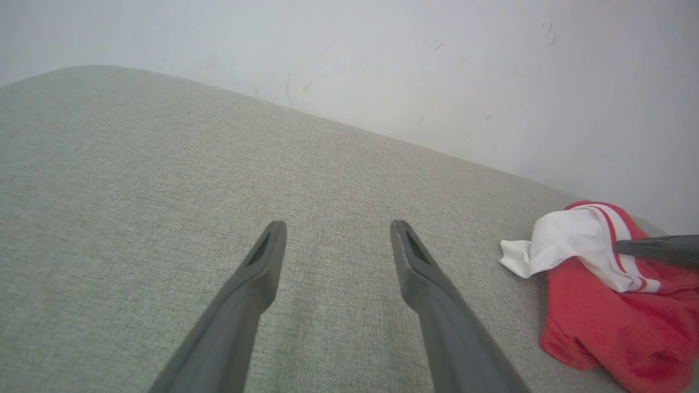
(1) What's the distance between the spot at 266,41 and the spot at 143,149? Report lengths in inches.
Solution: 13.0
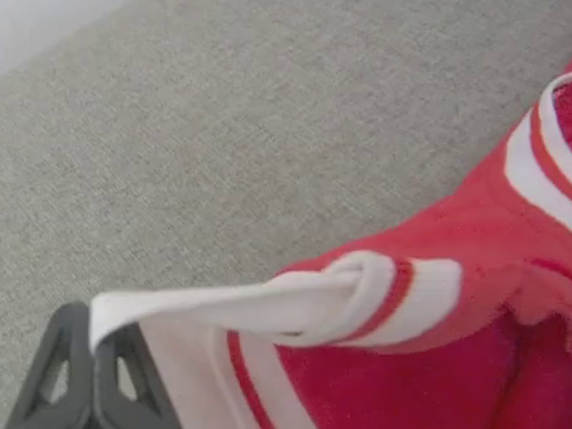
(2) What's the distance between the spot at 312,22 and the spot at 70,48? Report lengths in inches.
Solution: 5.0
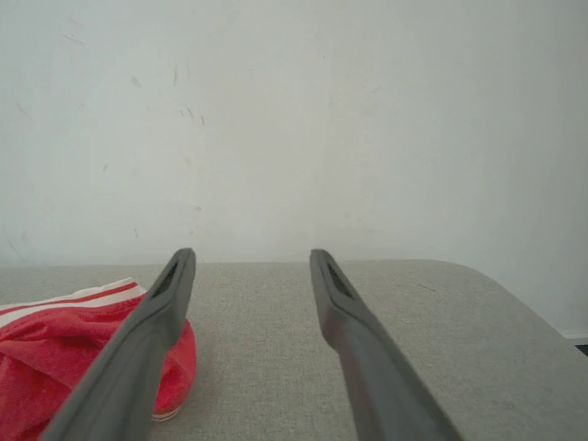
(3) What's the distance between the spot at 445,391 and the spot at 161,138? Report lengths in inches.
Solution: 18.8
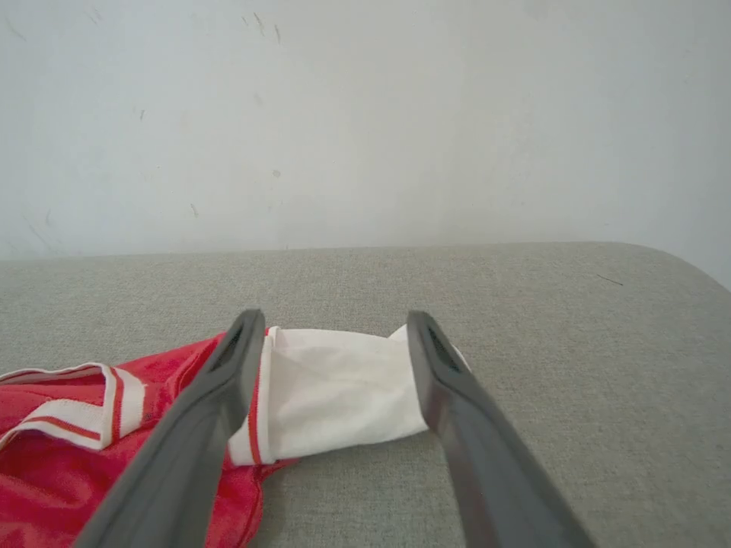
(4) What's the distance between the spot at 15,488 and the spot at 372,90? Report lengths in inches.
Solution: 16.9
